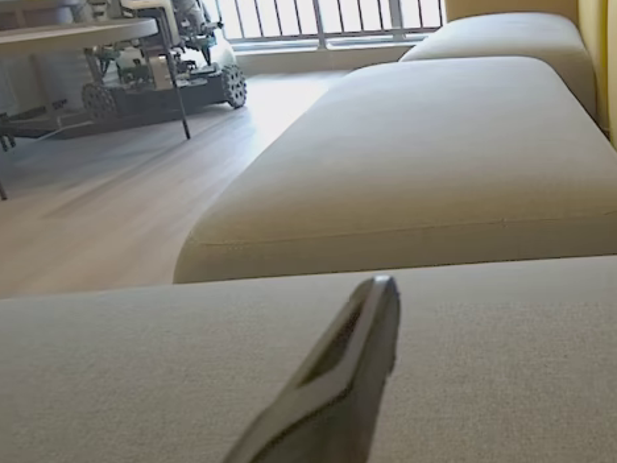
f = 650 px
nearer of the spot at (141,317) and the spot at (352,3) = the spot at (141,317)
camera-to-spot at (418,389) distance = 0.36 m
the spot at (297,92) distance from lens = 3.11 m
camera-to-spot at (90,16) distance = 2.92 m
